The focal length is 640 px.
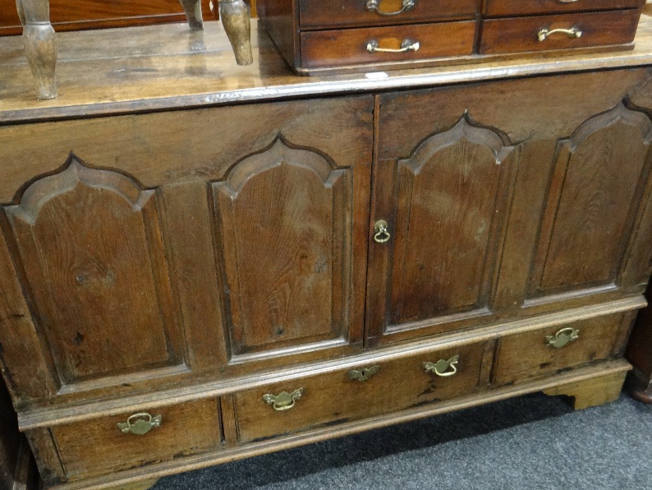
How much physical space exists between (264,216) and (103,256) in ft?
1.03

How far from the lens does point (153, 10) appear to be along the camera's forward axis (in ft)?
7.54

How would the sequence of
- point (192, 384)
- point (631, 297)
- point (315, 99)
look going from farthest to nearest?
point (631, 297) → point (192, 384) → point (315, 99)

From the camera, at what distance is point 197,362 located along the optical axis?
54.8 inches

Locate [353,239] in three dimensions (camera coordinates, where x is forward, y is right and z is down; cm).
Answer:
(135, 6, -1)

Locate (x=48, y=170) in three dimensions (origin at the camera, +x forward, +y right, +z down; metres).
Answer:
(1.10, -0.48, -0.13)

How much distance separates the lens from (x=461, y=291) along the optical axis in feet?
4.95

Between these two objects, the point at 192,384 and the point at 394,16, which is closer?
the point at 394,16

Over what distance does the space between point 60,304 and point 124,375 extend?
220 mm

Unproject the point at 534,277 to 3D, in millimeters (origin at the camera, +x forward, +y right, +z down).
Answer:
(1553, 506, 79)

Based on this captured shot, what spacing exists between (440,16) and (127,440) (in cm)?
112

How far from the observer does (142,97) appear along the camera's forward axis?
109 cm

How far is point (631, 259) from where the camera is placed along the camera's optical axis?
1.61 meters

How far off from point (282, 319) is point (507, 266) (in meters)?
0.54

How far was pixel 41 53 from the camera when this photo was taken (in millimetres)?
1056

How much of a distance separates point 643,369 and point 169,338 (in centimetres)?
131

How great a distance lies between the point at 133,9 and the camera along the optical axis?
7.50 feet

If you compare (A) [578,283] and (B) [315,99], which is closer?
(B) [315,99]

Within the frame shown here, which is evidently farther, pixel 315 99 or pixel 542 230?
pixel 542 230

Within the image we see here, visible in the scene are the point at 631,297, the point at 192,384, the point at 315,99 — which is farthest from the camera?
the point at 631,297

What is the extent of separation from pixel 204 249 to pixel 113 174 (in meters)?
0.23

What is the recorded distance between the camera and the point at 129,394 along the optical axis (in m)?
1.39

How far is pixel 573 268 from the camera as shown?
1.57 meters
